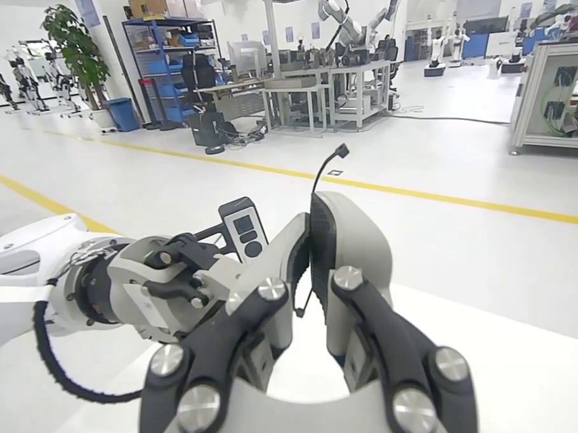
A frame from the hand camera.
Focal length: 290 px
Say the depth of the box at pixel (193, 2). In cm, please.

453.4 centimetres

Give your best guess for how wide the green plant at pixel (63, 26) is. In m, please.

0.534 metres

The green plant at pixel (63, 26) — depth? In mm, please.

4109 millimetres

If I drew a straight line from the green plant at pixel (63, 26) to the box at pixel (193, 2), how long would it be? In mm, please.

1875 millimetres

